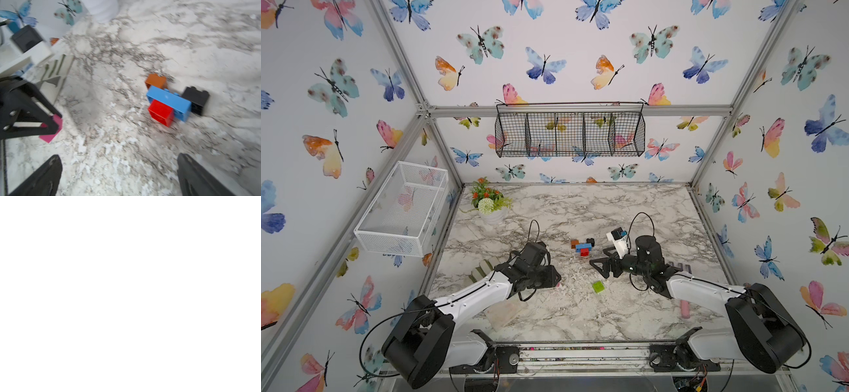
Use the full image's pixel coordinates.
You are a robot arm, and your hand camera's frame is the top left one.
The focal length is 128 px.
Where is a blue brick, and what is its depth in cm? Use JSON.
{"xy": [169, 102], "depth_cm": 18.6}
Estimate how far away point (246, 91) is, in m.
0.181
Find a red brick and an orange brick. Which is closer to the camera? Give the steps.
Red brick: pixel (161, 112), depth: about 18.4 cm
Orange brick: pixel (156, 81), depth: about 21.6 cm
Comparison: 18.4 < 21.6
Closer to the camera: red brick
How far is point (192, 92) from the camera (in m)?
0.181
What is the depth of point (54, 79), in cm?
39.9
